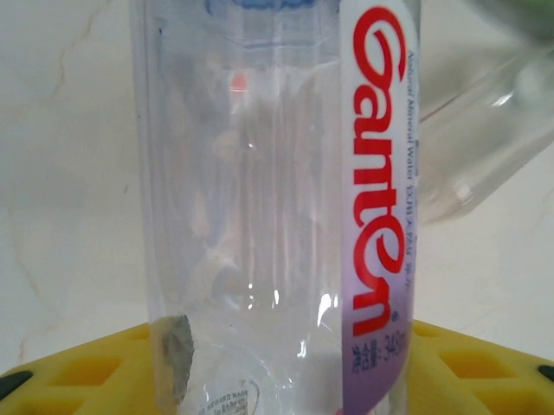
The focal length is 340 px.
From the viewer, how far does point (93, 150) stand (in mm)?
224

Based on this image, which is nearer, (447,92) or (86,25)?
(86,25)

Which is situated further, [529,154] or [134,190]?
[529,154]

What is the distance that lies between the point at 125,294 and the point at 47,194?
0.08 meters

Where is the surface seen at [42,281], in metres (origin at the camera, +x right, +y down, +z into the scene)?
(-0.142, 0.045, 0.204)

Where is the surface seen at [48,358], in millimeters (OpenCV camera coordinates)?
(-46, 31, 68)

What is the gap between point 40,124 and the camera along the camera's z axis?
0.22m

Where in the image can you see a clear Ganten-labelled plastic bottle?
(260, 173)

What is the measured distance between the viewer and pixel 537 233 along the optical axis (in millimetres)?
261

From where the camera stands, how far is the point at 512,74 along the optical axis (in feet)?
0.94

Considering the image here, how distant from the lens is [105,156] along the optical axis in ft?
0.73

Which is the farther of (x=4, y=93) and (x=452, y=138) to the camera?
(x=452, y=138)

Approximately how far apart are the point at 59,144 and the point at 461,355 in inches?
9.71

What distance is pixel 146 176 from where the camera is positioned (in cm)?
22.4

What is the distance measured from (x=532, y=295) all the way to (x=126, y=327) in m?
0.29

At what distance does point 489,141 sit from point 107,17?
11.98 inches

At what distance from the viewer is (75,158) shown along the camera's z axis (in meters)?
0.22

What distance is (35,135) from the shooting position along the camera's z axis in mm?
220
